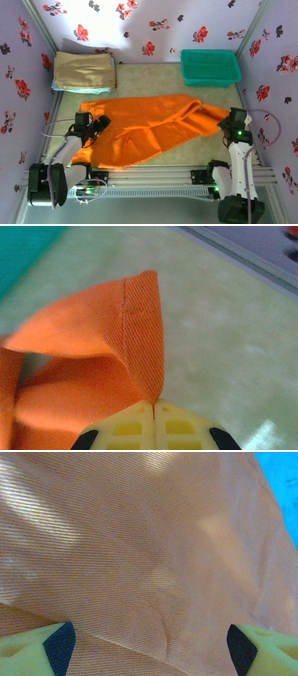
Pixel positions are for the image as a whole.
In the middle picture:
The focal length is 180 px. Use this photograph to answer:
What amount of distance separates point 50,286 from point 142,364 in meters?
0.280

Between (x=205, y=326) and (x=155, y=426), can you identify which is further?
(x=205, y=326)

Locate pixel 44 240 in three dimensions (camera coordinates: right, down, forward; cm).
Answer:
(-18.5, -16.9, 31.1)

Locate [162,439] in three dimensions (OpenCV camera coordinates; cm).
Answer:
(0.4, 3.2, 5.8)

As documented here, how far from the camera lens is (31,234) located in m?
0.288

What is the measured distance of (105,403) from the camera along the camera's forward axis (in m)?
0.209

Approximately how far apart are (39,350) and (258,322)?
0.267m

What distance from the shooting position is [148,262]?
0.891 ft

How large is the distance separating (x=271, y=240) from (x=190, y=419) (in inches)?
10.84

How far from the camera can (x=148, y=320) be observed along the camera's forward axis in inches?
4.82

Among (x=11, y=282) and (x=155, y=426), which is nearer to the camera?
(x=155, y=426)

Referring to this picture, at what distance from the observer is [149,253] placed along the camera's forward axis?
0.900 feet

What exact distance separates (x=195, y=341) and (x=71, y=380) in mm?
171

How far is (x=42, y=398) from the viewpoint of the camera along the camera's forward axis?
23.7 cm

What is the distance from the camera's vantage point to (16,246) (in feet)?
0.927

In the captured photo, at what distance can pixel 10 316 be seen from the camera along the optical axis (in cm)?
31.8

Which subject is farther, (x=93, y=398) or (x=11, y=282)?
(x=11, y=282)
